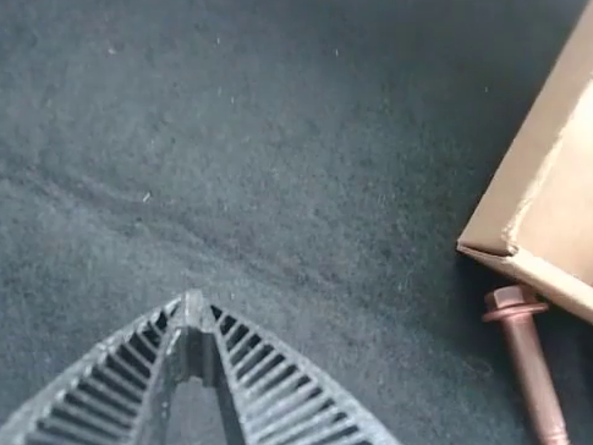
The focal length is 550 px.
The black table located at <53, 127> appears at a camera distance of 164 mm.
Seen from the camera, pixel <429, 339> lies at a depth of 176 mm.
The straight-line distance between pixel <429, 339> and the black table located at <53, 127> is 132 mm.
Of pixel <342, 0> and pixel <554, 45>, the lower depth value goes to pixel <342, 0>.
